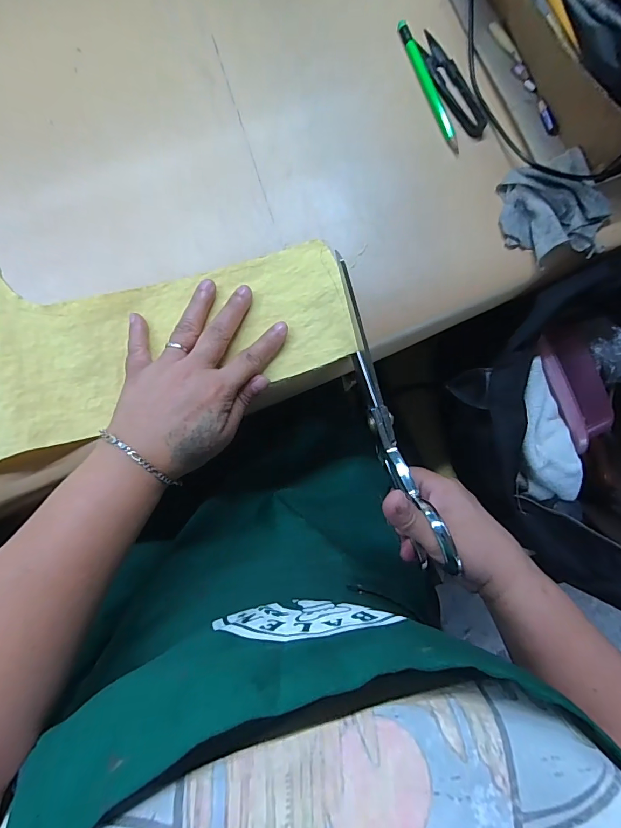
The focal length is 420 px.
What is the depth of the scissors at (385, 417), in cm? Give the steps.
Opposite edges: (335, 259), (459, 575)
Real size across the line of sight ≈ 25.1 cm
Apparent size = √((459 - 335)² + (575 - 259)²) = 339 px
Depth = focal length · real size / apparent size = 420 · 25.1 / 339 = 31.1 cm
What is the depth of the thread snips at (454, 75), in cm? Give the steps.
Opposite edges: (424, 32), (484, 132)
Real size across the line of sight ≈ 9.6 cm
Apparent size = √((484 - 424)² + (132 - 32)²) = 117 px
Depth = focal length · real size / apparent size = 420 · 9.6 / 117 = 34.5 cm
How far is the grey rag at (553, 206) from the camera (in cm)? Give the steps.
Opposite edges: (576, 148), (576, 251)
Real size across the line of sight ≈ 8.5 cm
Apparent size = 251 - 148 = 103 px
Depth = focal length · real size / apparent size = 420 · 8.5 / 103 = 34.7 cm
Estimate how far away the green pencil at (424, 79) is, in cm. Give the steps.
Opposite edges: (400, 21), (457, 154)
Real size across the line of sight ≈ 11.9 cm
Apparent size = √((457 - 400)² + (154 - 21)²) = 145 px
Depth = focal length · real size / apparent size = 420 · 11.9 / 145 = 34.5 cm
